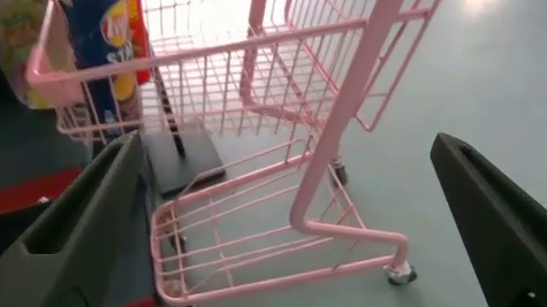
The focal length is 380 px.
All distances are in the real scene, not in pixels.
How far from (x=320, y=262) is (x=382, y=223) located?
9.30 inches

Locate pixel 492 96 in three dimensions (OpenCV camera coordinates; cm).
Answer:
(83.2, -22.0, 149.5)

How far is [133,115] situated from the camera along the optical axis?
1.557 feet

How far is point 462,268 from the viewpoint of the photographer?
103.2cm

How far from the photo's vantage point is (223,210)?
113.0cm

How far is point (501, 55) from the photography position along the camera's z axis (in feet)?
5.46

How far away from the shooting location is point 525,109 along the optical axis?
4.763ft

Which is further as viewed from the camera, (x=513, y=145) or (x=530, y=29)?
(x=530, y=29)

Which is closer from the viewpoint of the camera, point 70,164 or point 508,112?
point 70,164

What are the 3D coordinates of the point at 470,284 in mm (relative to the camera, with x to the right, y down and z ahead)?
(506, 340, 1002)

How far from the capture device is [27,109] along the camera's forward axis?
2.276 feet

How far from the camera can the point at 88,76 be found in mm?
394

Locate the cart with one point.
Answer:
(350, 31)

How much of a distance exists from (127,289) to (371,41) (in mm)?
758

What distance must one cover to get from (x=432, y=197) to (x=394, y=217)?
14.9 centimetres

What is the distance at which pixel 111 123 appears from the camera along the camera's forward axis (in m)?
0.46

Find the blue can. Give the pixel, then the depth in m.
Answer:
(103, 31), 0.382 m

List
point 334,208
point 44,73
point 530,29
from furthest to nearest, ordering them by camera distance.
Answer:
point 530,29
point 334,208
point 44,73

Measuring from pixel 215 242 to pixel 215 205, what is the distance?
0.412 feet
